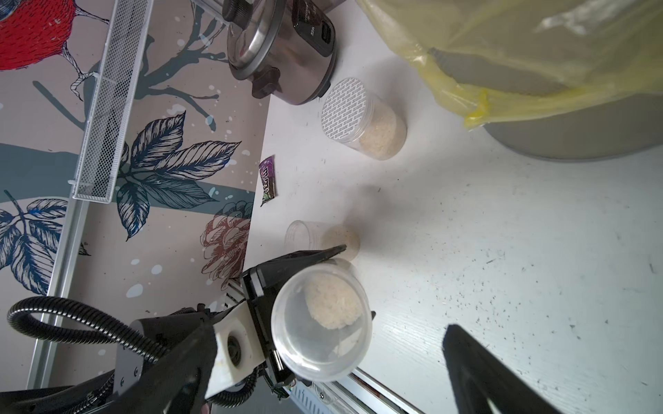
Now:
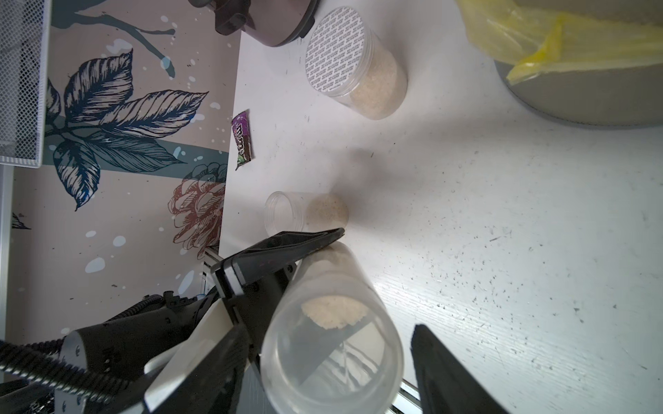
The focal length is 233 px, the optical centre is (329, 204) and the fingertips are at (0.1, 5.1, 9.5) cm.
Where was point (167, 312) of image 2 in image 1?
[202, 314]
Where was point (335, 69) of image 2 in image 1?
[344, 122]
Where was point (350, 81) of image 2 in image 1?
[356, 130]
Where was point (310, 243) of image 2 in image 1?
[317, 254]
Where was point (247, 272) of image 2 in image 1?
[267, 276]
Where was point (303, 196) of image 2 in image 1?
[319, 225]
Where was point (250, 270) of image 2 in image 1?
[270, 275]
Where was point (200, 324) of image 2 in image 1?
[230, 314]
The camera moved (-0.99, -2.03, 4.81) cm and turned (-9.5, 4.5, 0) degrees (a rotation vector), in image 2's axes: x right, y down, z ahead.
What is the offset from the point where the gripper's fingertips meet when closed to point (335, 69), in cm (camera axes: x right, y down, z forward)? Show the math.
Match in image 1: (344, 122)
Lens distortion: small
Without the rotation = (344, 122) rotated by (9.5, -4.5, 0) degrees = (326, 76)
Parallax in x = 326 - 335 = -9 px, too small to triangulate
Depth ≈ 25.6 cm
Right of the camera ≈ 0.6 cm
Down from the camera ≈ -13.8 cm
From the fingertips = (right, down, depth) - fingertips = (0.6, -13.8, 25.6) - (0.1, 5.1, 9.5) = (0.5, -18.9, 16.1) cm
Would closing now pinch that exact spot? no
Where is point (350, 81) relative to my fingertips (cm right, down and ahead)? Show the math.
Match in image 1: (356, 130)
Lens distortion: small
Without the rotation = (356, 130) rotated by (9.5, -4.5, 0) degrees = (339, 85)
Parallax in x = 339 - 350 = -11 px
Pixels from centre = 339 - 329 = 10 px
Depth = (focal length × move right - pixels from centre × move ahead) / parallax = (233 × (-0.99) - 10 × 4.81) / (-11) = (-230.67 - 48.1) / (-11) = -278.77 / (-11) = 25.3 cm
Right of the camera ≈ 2.3 cm
Down from the camera ≈ -12.6 cm
From the fingertips = (right, down, depth) - fingertips = (2.3, -12.6, 25.3) - (0.1, 5.1, 9.5) = (2.2, -17.7, 15.8) cm
Would closing now pinch that exact spot? no
